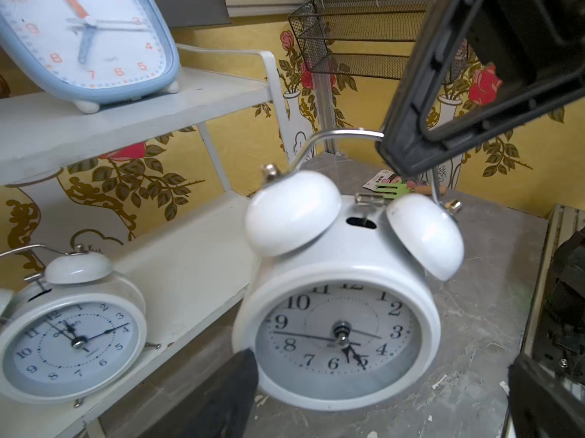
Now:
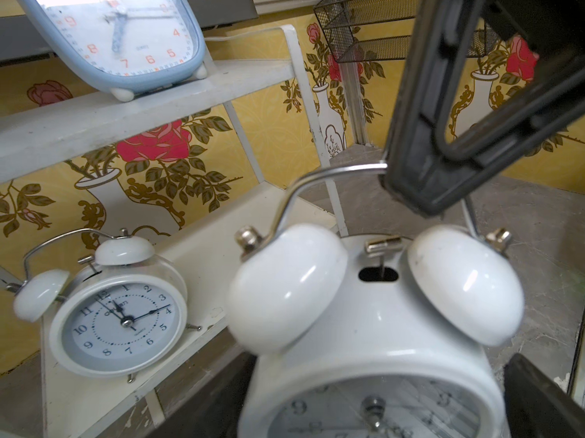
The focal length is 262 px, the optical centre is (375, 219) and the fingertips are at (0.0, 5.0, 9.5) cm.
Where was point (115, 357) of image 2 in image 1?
[63, 380]
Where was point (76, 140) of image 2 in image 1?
[38, 158]
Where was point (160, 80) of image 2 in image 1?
[129, 93]
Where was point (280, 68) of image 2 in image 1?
[256, 91]
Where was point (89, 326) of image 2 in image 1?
[34, 349]
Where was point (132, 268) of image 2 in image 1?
[87, 286]
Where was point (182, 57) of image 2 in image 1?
[154, 70]
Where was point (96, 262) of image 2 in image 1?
[45, 280]
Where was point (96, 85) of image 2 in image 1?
[56, 94]
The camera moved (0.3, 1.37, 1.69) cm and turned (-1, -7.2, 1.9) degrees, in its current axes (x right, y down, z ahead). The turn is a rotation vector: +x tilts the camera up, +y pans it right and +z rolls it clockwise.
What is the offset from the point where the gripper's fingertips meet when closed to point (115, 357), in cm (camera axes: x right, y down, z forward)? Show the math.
Same point in image 1: (63, 380)
Lens distortion: small
Corrected for the turn = (63, 380) rotated by (1, 7.2, -1.9) degrees = (139, 363)
Disparity in x = 139 − 115 = 24 px
Pixels from centre = 139 − 375 = -236 px
Depth = (focal length × move right − pixels from centre × move ahead) / disparity = (262 × 0.3 − (-236) × 1.69) / 24 = (78.6 − (-398.84)) / 24 = 477.44 / 24 = 19.9 cm
Right of the camera ≈ -19.8 cm
Down from the camera ≈ 9.9 cm
From the fingertips = (right, down, depth) − fingertips = (-19.8, 9.9, 19.9) − (0.0, 5.0, 9.5) = (-19.8, 4.9, 10.4) cm
Would closing now pinch that exact spot? no
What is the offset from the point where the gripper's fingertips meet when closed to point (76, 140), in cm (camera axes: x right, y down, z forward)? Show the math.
Same point in image 1: (38, 158)
Lens distortion: small
Corrected for the turn = (38, 158) rotated by (1, 7.2, -1.9) degrees = (111, 171)
Disparity in x = 111 − 76 = 35 px
Pixels from centre = 111 − 375 = -264 px
Depth = (focal length × move right − pixels from centre × move ahead) / disparity = (262 × 0.3 − (-264) × 1.69) / 35 = (78.6 − (-446.16)) / 35 = 524.76 / 35 = 15.0 cm
Right of the camera ≈ -17.2 cm
Down from the camera ≈ -4.2 cm
From the fingertips = (right, down, depth) − fingertips = (-17.2, -4.2, 15.0) − (0.0, 5.0, 9.5) = (-17.2, -9.2, 5.5) cm
Would closing now pinch that exact spot? no
